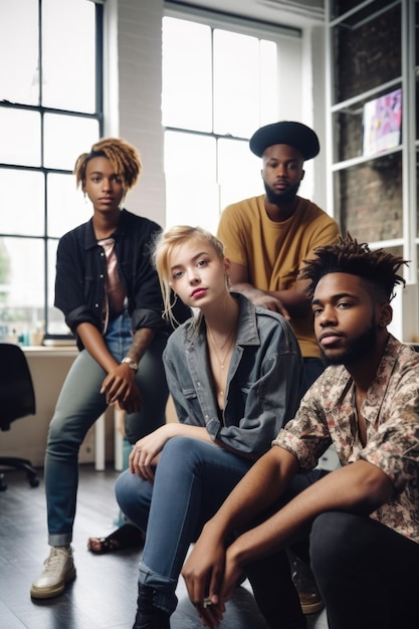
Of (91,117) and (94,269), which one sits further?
(91,117)

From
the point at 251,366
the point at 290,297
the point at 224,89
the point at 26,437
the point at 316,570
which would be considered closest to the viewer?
the point at 316,570

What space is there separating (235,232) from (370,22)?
4.00m

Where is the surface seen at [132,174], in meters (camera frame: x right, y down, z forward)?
(-0.29, -0.52, 2.78)

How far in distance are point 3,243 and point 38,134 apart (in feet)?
2.67

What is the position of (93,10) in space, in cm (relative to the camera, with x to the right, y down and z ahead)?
(-84, -221, 543)

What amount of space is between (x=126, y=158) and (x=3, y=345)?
6.38 ft

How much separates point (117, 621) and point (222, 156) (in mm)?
4409

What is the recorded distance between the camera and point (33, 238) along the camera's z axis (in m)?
5.21

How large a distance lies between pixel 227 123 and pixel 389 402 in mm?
4904

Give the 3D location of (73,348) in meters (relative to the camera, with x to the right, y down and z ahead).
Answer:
(-0.88, 0.22, 4.86)

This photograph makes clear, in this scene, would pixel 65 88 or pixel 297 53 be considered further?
pixel 297 53

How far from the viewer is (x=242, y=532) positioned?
5.59ft

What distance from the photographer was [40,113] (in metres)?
5.25

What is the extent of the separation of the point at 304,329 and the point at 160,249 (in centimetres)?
69

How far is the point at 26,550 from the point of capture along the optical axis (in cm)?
302

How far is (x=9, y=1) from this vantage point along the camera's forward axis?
16.9ft

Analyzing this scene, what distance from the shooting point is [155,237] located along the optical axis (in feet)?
9.08

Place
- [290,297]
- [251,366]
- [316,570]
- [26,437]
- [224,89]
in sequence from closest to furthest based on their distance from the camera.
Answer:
1. [316,570]
2. [251,366]
3. [290,297]
4. [26,437]
5. [224,89]

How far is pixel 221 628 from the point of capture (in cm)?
215

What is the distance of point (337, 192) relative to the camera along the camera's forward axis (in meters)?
6.09

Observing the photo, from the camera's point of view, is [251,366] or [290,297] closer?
[251,366]

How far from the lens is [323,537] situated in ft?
4.41
